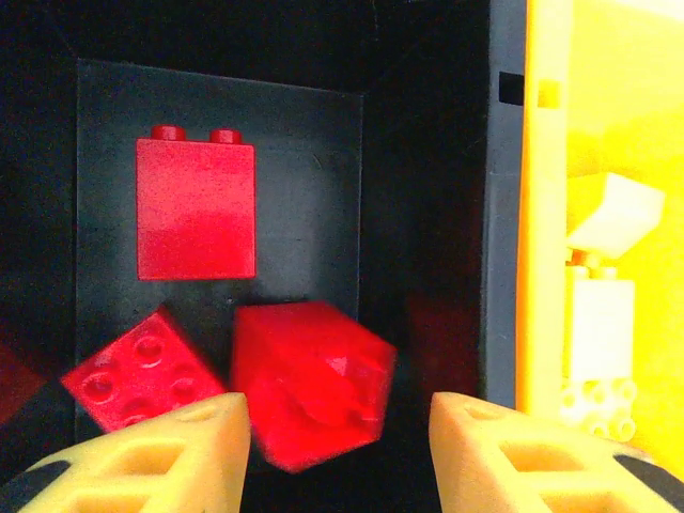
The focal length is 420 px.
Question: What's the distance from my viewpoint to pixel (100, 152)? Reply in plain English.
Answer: The depth is 0.136 metres.

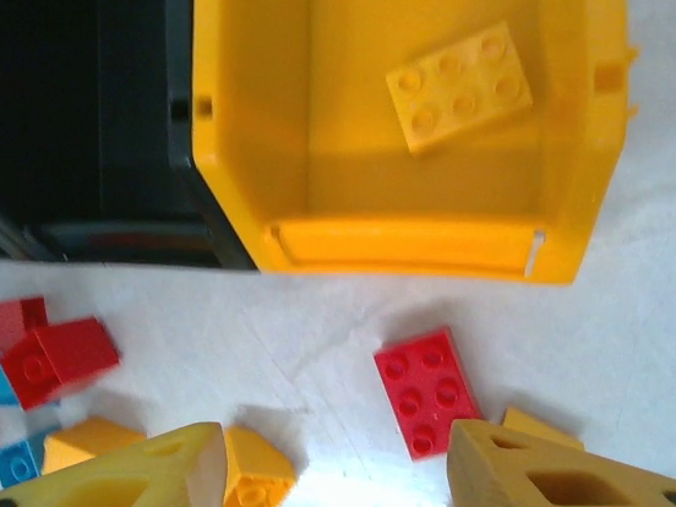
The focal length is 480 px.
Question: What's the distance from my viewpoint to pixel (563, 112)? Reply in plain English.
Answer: The depth is 0.162 metres.

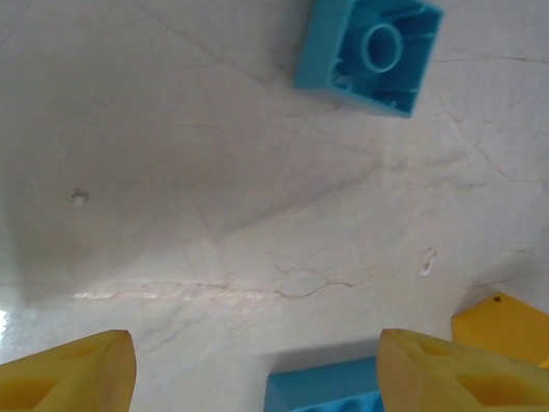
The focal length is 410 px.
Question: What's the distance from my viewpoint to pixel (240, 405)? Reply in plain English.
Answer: The depth is 0.152 metres.

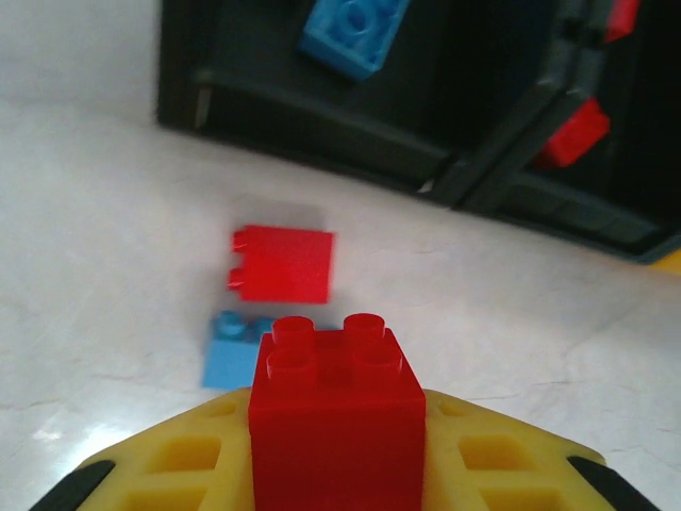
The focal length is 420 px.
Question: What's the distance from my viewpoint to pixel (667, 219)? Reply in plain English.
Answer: The depth is 0.197 metres.

